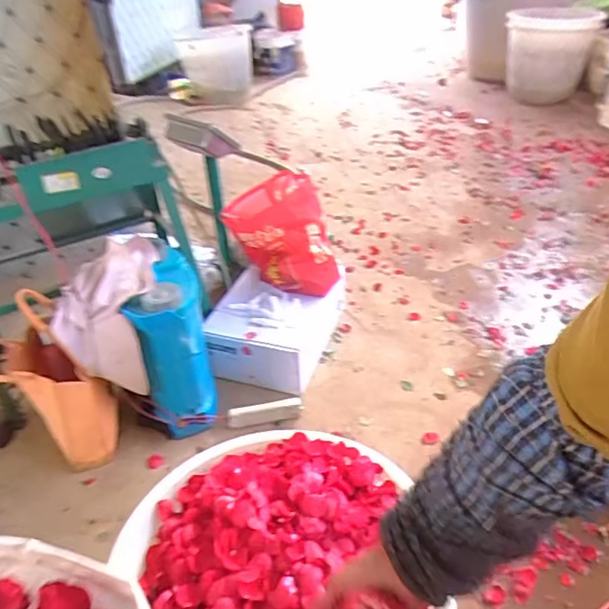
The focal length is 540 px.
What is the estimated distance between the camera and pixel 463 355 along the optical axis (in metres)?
1.872

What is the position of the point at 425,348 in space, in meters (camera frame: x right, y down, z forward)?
(0.425, 0.154, 1.906)

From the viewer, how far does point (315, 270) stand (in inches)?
70.60

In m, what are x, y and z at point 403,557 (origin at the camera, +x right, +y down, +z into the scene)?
(0.087, 0.221, 0.473)

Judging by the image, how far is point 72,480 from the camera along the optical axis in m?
1.478

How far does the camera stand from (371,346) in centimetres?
189.6

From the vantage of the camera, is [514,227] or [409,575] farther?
[514,227]

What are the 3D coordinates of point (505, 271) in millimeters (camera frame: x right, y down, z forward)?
(855, -141, 2307)

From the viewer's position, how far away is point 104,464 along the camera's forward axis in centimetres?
150.9

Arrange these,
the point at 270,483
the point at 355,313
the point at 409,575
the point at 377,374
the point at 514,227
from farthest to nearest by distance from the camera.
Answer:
the point at 514,227
the point at 355,313
the point at 377,374
the point at 270,483
the point at 409,575

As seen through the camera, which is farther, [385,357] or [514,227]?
[514,227]

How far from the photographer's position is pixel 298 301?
1756 millimetres

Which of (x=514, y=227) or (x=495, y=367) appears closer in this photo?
(x=495, y=367)

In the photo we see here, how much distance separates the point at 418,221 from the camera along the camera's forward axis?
2741 mm

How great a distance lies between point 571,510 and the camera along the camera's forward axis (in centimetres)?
39.4

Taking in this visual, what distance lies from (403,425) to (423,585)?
3.814 ft

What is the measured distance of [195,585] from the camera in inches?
34.38

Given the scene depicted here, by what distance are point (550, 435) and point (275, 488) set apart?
2.281 ft

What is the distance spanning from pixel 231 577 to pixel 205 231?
181.9 centimetres

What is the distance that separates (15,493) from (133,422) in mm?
343

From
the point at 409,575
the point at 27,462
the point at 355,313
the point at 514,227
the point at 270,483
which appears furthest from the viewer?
the point at 514,227

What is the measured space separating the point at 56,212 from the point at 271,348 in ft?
2.496

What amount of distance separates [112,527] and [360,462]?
0.742 metres
